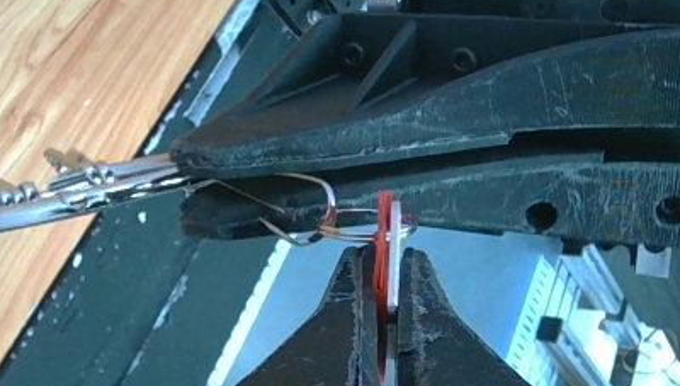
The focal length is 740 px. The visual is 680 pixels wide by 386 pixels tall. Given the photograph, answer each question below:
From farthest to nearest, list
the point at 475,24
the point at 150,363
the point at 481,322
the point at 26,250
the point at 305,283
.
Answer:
the point at 481,322 > the point at 305,283 > the point at 150,363 > the point at 26,250 > the point at 475,24

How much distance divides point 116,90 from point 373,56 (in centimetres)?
25.6

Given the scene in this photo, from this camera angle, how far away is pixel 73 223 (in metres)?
0.397

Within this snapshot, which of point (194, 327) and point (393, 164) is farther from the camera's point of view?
point (194, 327)

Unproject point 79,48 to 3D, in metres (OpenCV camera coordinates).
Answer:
(-0.136, -0.076, 0.395)

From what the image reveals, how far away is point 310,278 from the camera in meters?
0.529

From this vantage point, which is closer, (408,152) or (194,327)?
(408,152)

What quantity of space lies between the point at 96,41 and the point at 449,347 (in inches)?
14.04

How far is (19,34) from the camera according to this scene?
37.1cm

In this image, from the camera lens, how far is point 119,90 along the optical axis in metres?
0.414

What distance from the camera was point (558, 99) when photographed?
161 millimetres

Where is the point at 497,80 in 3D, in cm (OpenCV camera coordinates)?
(3.4, -2.4, 15.7)

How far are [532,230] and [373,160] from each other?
0.047 meters

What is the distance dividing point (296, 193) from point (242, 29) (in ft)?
1.150

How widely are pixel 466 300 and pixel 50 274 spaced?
0.411 meters

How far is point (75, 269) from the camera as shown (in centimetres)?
39.7

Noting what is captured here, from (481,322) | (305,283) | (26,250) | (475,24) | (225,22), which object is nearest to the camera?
(475,24)

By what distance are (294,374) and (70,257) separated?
1.122 ft

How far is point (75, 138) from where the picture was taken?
15.59 inches

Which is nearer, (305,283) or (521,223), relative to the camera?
(521,223)

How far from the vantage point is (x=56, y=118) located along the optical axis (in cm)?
38.8

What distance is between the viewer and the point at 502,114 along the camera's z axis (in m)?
0.159

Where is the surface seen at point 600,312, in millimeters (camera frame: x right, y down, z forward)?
(331, 150, 911)
